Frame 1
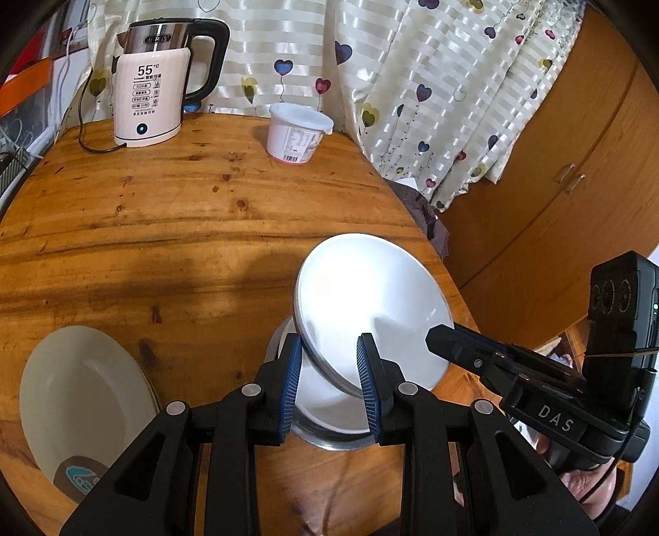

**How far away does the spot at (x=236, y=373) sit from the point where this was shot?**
199 millimeters

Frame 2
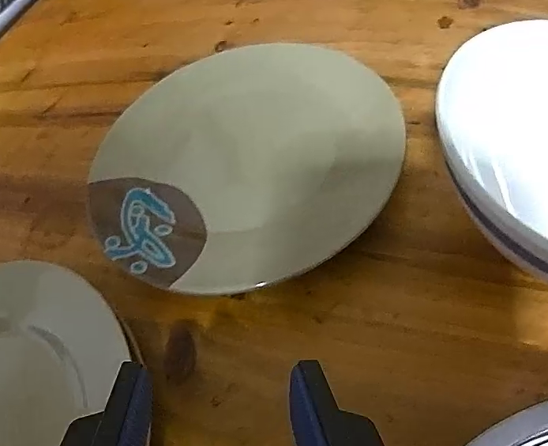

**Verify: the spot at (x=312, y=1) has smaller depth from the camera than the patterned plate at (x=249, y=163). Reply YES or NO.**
NO

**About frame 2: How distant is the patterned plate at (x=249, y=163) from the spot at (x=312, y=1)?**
153 millimeters

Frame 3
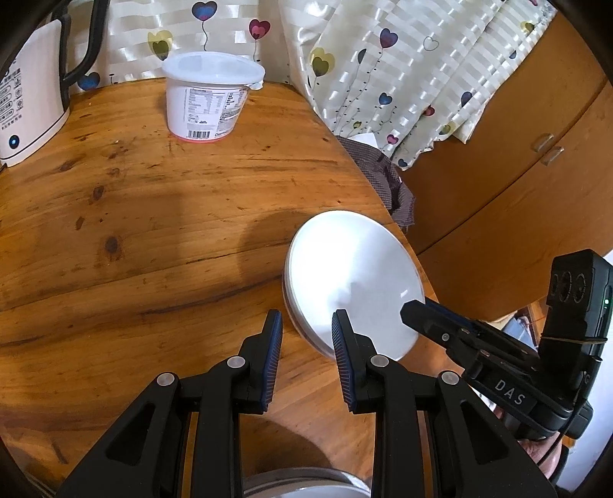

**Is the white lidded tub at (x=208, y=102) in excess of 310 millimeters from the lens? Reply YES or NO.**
NO

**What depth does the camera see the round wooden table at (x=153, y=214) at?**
171 millimeters

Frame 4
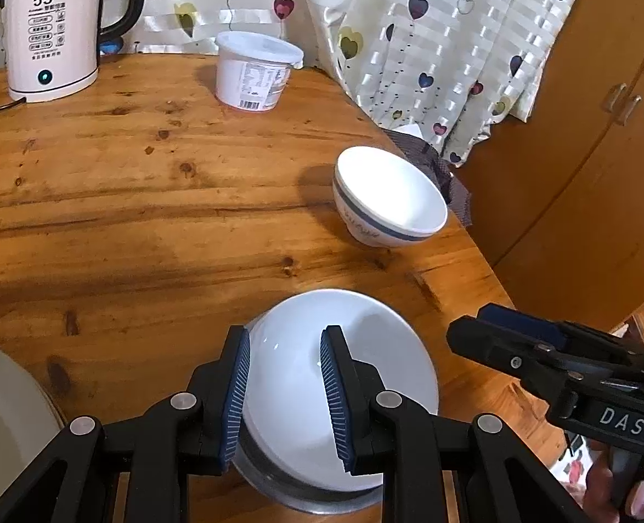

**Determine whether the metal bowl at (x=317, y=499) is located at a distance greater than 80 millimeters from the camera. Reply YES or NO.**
YES

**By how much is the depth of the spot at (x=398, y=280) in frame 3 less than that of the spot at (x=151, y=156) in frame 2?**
61 millimeters

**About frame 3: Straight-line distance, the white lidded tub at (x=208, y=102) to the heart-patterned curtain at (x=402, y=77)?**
652 millimeters

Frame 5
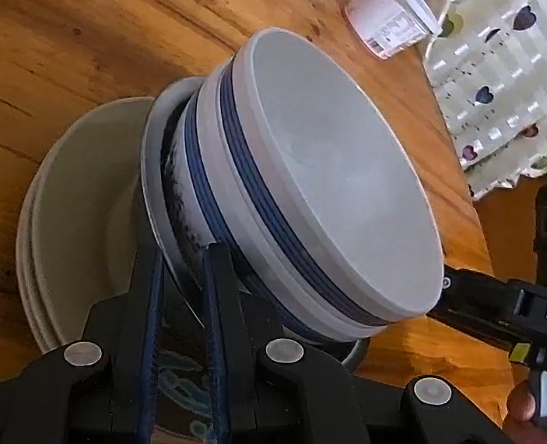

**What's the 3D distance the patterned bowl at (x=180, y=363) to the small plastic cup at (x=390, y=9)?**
499 millimeters

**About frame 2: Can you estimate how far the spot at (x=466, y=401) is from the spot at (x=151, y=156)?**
179 millimeters

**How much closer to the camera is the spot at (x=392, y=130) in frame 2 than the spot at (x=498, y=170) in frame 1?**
565 millimeters

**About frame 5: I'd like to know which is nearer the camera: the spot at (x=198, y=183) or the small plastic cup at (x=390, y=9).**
The spot at (x=198, y=183)

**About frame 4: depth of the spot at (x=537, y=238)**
862 millimeters

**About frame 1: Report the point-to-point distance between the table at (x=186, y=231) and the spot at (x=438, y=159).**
918 millimeters

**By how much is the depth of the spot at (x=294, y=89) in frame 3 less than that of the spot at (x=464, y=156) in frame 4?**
540 millimeters

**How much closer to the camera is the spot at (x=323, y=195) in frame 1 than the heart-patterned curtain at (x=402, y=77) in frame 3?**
118 millimeters

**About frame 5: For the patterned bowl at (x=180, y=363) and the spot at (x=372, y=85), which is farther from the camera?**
The spot at (x=372, y=85)

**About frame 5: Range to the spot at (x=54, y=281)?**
136 millimeters

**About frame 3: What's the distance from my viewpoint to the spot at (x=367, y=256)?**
181 millimeters

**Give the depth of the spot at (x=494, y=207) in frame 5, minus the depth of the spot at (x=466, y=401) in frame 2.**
1076 millimeters

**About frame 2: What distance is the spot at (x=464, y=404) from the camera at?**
151 millimeters

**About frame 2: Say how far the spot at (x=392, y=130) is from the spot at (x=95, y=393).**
162 millimeters

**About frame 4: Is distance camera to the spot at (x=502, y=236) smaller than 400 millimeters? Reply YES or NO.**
NO

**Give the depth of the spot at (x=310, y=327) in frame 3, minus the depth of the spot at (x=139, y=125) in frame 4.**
-195 millimeters

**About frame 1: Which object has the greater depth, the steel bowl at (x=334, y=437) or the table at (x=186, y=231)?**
The table

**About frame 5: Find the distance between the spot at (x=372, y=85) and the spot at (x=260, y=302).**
465 millimeters

